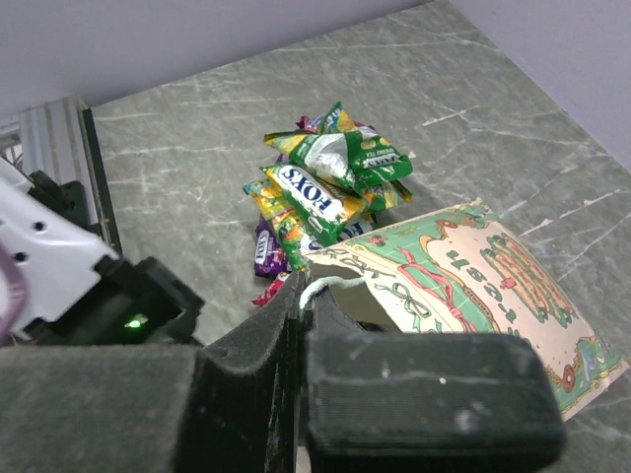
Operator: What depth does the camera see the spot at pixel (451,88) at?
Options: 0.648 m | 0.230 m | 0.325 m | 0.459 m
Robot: 0.648 m
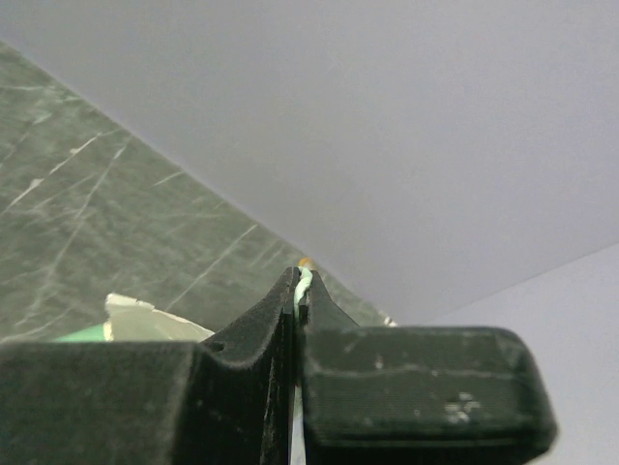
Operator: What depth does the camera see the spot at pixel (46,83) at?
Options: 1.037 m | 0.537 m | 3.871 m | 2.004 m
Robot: 0.537 m
